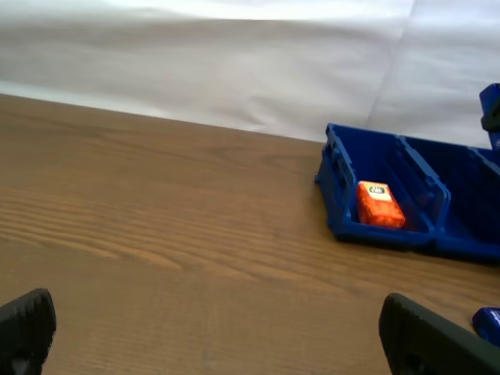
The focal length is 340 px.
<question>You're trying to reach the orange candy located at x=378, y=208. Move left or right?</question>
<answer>right</answer>
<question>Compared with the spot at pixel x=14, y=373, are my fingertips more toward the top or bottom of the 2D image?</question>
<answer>top</answer>
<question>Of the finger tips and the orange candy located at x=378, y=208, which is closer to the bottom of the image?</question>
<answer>the finger tips</answer>
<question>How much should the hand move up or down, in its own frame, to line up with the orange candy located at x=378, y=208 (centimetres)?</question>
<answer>down 11.2</answer>
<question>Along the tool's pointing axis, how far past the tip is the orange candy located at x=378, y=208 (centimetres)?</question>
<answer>26.2</answer>
